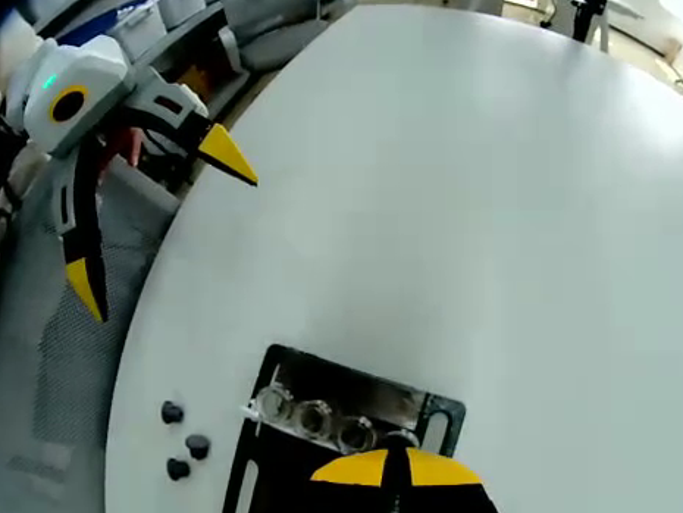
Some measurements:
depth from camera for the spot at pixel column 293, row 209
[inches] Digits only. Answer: 10.4
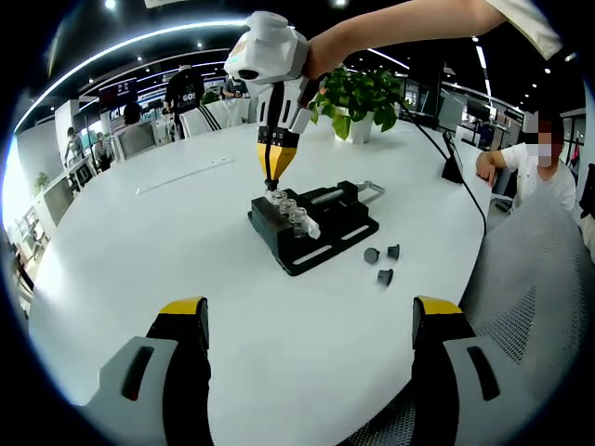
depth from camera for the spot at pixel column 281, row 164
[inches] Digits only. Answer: 9.0
